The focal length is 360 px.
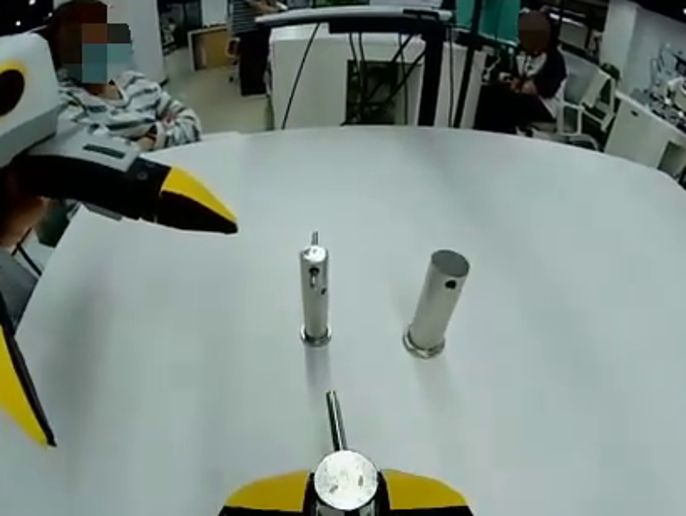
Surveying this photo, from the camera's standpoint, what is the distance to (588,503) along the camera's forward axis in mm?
123

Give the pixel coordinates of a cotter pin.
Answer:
(337, 412)

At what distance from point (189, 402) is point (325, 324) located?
8.7 centimetres

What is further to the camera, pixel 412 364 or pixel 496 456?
pixel 412 364

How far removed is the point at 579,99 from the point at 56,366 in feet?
8.63

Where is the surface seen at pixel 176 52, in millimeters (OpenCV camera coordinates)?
(-2523, -3385, 4505)

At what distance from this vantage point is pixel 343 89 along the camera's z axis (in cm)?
171.7

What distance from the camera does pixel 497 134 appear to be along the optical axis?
50.3 centimetres

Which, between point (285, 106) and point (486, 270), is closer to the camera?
point (486, 270)

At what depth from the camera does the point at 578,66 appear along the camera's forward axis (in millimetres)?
1897

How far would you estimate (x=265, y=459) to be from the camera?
147mm

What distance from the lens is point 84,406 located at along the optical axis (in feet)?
0.51

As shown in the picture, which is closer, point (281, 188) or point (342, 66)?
point (281, 188)

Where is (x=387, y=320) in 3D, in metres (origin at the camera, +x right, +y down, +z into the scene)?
(0.028, 0.038, 0.216)

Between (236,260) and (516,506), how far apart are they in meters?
0.24

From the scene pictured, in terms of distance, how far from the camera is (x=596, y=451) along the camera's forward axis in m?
0.15

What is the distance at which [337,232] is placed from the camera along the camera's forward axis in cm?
28.2

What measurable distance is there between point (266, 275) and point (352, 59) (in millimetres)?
1718
